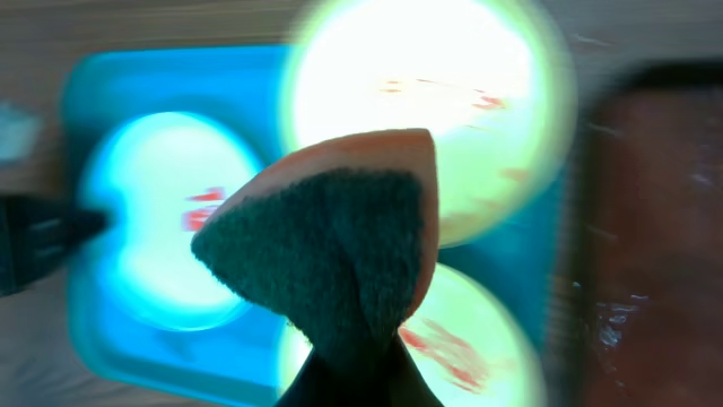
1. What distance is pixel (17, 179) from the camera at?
0.379 meters
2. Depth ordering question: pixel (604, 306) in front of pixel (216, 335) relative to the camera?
yes
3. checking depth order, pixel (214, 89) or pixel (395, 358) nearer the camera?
pixel (395, 358)
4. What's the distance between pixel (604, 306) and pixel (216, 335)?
0.315 meters
